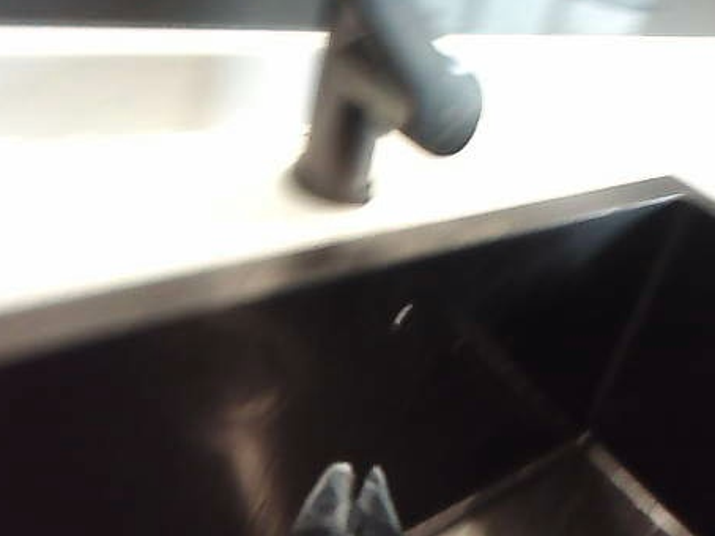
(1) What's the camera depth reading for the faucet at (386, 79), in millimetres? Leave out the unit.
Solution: 297
